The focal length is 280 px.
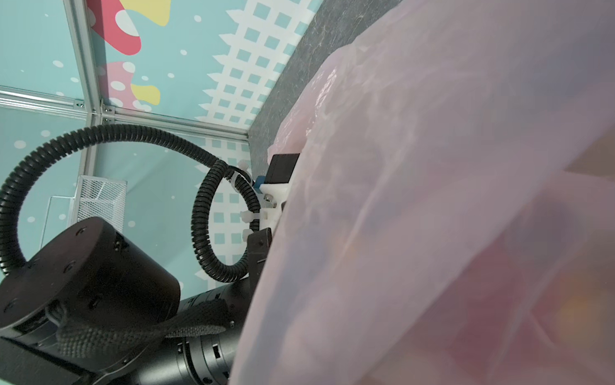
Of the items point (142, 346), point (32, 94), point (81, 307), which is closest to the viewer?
point (81, 307)

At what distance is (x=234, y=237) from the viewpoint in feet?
2.725

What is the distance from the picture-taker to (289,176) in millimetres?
209

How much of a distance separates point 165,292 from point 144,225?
66.7cm

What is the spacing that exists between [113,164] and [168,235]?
233mm

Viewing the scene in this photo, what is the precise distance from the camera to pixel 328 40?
0.519 m

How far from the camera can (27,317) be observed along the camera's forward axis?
0.111m

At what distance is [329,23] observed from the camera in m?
0.519

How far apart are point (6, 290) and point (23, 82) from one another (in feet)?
2.643

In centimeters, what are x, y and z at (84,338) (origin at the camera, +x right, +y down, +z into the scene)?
(-9.8, 6.0, 12.2)

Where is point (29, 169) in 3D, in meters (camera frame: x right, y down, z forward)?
(-0.144, -0.011, 0.142)

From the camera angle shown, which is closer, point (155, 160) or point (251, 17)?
point (251, 17)

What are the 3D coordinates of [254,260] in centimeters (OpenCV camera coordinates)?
(-2.8, 3.3, 14.8)

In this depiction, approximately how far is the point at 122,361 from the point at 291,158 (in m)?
0.156

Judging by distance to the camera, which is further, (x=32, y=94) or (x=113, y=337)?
(x=32, y=94)

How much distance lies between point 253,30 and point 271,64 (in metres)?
0.105

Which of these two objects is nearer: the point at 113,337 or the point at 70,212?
the point at 113,337

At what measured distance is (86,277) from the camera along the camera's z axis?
0.122 metres

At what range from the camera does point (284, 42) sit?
2.169ft

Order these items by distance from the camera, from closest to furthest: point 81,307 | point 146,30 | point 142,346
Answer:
1. point 81,307
2. point 142,346
3. point 146,30

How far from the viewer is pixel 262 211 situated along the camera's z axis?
0.218 m

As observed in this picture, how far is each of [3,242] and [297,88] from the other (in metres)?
0.552

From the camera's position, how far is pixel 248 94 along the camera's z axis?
800 mm
